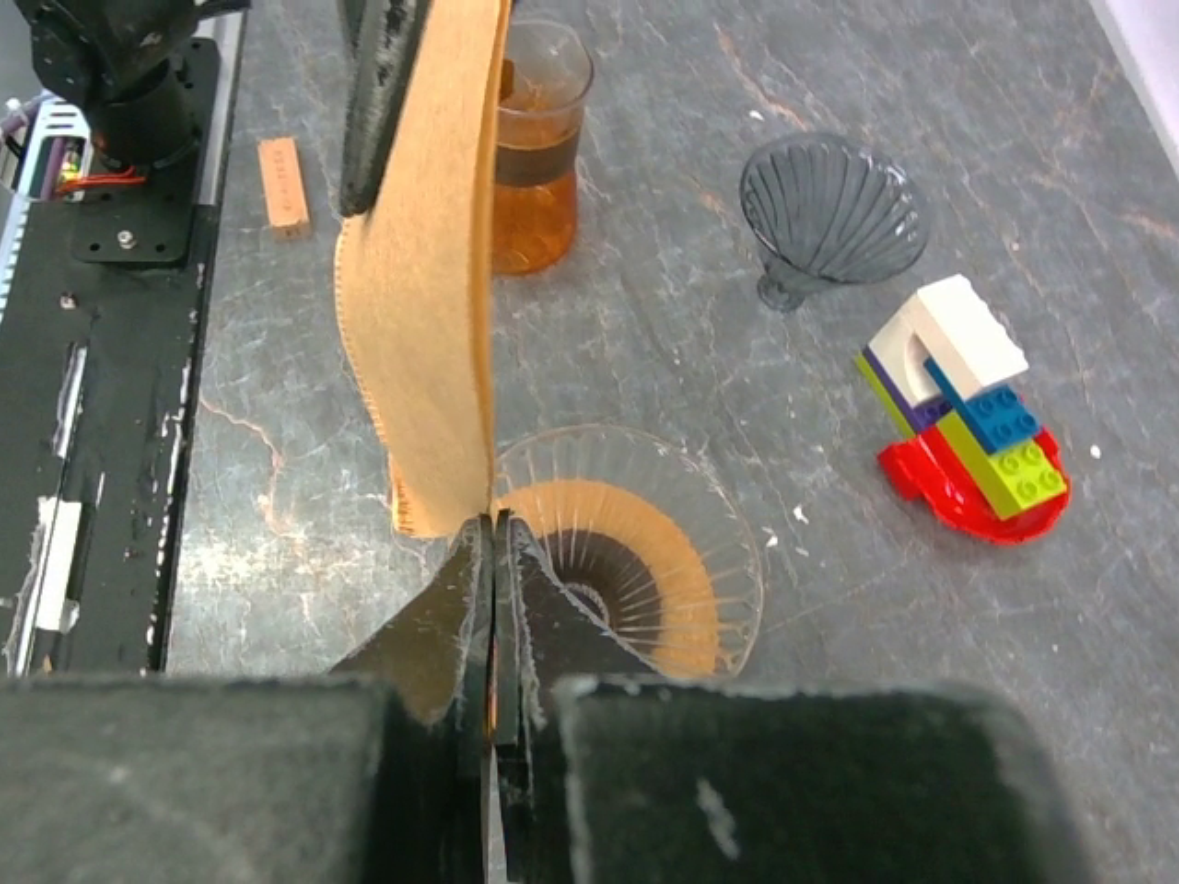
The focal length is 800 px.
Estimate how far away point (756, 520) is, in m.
0.461
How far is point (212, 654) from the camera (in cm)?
41.0
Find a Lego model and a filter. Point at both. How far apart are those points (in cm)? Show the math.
Lego model: pixel (977, 459), depth ≈ 44.1 cm
Filter: pixel (625, 507), depth ≈ 30.2 cm
Offset in the image plane ≈ 21.8 cm
Depth offset = 44.1 − 30.2 = 13.9 cm
Total distance = √(offset in the image plane² + depth offset²) = √(21.8² + 13.9²) = 25.9 cm
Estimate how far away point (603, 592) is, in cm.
29.5
